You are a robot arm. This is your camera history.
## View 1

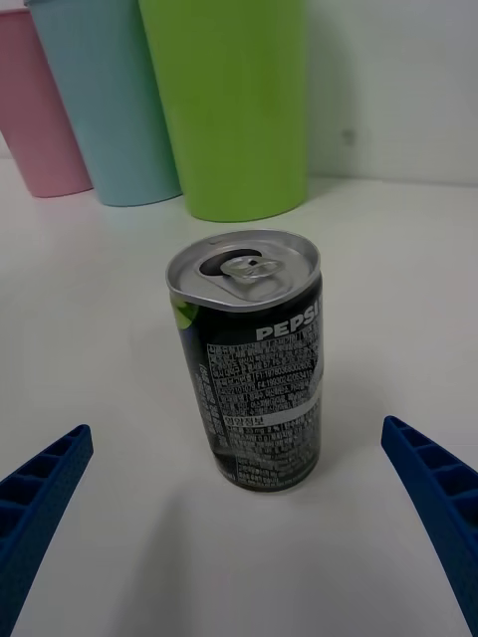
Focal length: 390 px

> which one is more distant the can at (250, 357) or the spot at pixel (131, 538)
The spot at pixel (131, 538).
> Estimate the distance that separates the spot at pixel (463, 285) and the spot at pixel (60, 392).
0.285 metres.
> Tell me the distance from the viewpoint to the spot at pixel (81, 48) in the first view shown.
0.406 metres.
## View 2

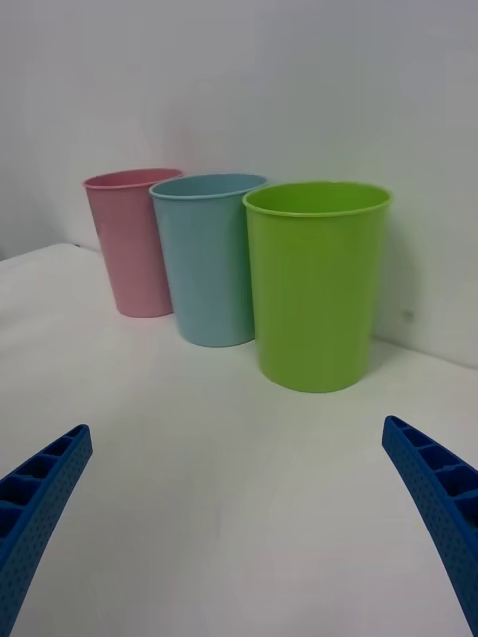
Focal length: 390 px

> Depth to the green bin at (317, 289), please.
0.412 metres.
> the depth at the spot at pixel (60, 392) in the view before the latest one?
0.242 metres.
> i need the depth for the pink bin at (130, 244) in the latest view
0.612 metres.
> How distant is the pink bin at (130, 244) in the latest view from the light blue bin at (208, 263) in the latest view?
0.165 metres.
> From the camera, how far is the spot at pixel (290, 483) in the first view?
0.169 metres.
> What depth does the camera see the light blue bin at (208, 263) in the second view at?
0.517 metres.
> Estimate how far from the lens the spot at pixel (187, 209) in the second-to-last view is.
0.464 metres.
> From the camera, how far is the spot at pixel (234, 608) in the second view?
0.280 metres.
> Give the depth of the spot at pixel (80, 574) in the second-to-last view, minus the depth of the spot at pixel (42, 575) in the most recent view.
-0.155 metres.
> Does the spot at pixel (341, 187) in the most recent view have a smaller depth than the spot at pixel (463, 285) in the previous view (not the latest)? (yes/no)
No.
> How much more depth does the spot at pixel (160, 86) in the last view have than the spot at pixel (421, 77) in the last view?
0.227 metres.
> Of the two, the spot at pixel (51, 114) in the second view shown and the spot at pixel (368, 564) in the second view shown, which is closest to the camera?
The spot at pixel (368, 564) in the second view shown.
